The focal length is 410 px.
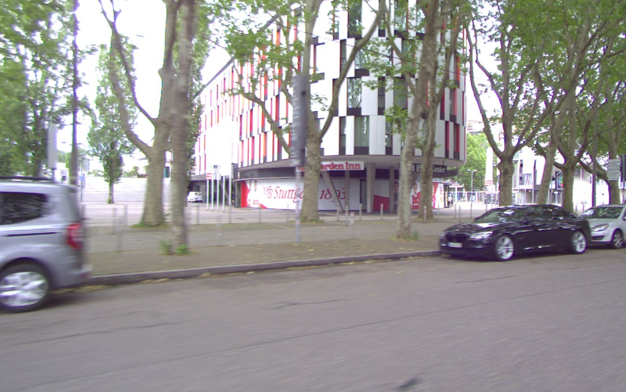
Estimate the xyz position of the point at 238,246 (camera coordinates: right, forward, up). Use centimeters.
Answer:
(-202, 1122, -131)

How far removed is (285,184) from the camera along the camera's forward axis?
43.3 m

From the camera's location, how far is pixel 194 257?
9417 mm

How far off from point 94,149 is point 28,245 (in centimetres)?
6204

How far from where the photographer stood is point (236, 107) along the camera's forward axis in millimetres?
49696

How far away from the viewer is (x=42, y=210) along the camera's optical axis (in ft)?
20.0

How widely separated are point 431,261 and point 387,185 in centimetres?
3093

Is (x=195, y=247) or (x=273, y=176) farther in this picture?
(x=273, y=176)

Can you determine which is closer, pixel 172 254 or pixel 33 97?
pixel 172 254

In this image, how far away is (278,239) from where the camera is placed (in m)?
12.6

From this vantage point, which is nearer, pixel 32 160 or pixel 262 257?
pixel 262 257

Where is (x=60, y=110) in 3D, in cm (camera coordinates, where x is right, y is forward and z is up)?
(-2073, 3442, 675)

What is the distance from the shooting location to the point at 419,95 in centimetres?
1309

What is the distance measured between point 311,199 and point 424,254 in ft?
30.0

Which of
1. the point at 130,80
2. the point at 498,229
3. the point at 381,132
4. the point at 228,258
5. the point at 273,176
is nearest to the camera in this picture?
the point at 228,258

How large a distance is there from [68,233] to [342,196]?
121 ft

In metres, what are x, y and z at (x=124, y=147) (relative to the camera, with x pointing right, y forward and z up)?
(-27.77, 61.49, 6.84)

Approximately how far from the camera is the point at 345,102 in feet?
109

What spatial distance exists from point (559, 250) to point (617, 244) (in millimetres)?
2833

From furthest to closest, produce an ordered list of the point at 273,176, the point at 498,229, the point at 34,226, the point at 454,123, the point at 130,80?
the point at 273,176, the point at 454,123, the point at 130,80, the point at 498,229, the point at 34,226

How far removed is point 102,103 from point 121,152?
729 cm

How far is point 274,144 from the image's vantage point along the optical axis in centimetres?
3893

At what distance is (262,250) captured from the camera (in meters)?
10.6
